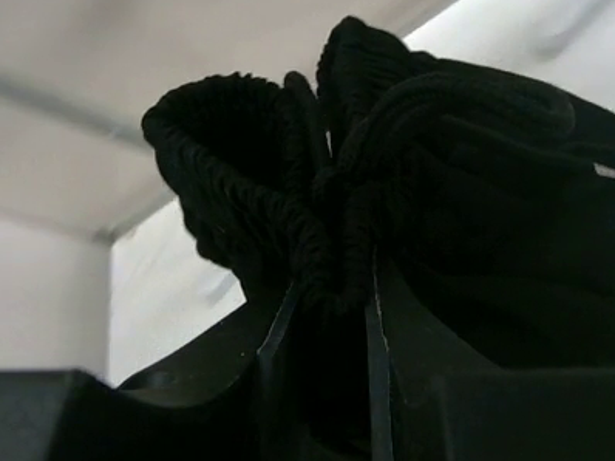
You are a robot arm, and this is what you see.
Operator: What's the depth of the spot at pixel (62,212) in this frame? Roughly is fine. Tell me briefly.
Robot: Maybe 1029 millimetres.
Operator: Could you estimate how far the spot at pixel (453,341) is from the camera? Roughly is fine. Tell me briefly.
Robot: Close to 87 millimetres.
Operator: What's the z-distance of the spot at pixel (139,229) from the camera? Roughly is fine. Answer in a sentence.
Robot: I'd estimate 985 millimetres.
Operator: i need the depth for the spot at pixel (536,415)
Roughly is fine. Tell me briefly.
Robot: Somewhere near 32 millimetres.
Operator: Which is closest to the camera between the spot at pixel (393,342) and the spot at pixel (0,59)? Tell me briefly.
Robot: The spot at pixel (393,342).
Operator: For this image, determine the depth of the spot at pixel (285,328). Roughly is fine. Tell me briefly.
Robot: 96 millimetres from the camera.
